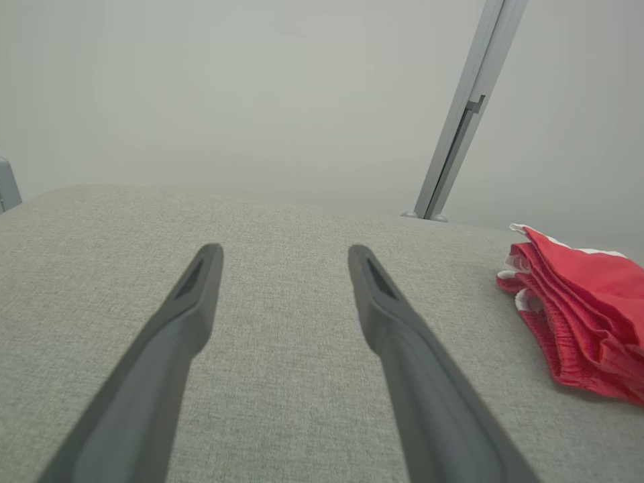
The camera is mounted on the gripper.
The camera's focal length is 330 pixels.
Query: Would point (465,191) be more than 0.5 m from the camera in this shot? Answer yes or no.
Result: yes
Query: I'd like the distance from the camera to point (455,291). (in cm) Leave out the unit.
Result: 31.6
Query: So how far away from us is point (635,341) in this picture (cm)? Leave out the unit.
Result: 21.7
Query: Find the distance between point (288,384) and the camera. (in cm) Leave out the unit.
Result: 20.9
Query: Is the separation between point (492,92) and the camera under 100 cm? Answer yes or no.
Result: yes
